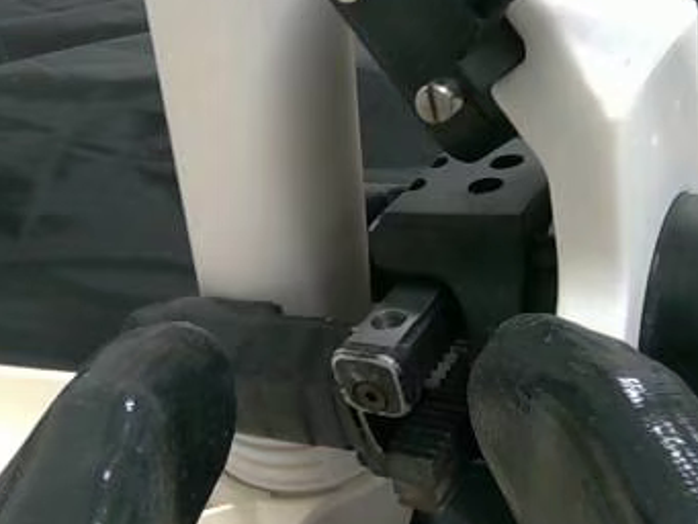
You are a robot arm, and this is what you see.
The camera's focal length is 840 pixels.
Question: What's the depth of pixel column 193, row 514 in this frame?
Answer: 8.5 centimeters from the camera.

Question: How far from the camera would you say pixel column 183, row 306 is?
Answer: 15.5 centimeters or so.

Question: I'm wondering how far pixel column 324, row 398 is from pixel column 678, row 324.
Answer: Roughly 5.4 centimeters in a straight line.

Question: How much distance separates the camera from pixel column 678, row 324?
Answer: It's about 12.0 centimeters away.

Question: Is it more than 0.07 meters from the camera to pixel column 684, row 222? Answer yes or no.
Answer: Yes.

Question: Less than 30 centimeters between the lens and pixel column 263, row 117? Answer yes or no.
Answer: Yes.

